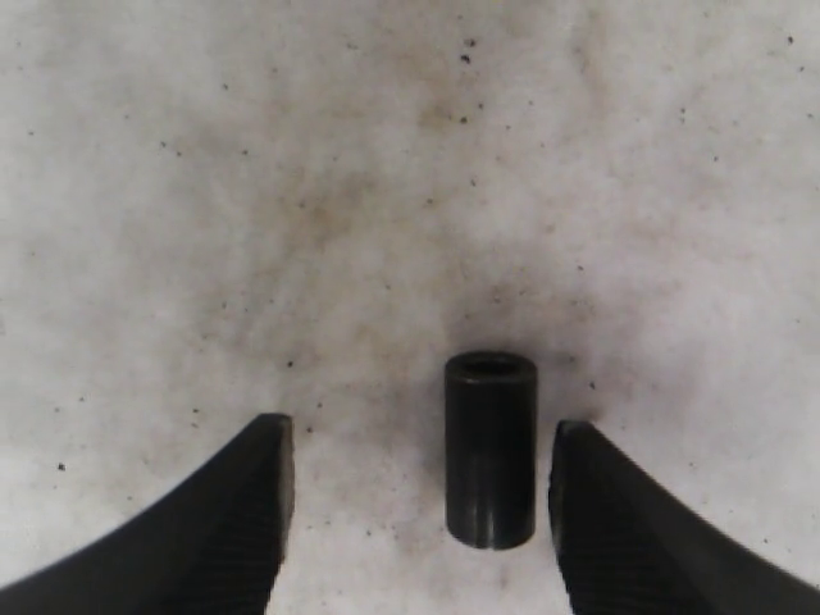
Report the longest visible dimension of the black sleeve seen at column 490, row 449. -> approximately 3.7 centimeters
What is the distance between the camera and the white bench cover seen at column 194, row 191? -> approximately 12.3 centimeters
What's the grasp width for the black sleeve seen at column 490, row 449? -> approximately 1.8 centimeters
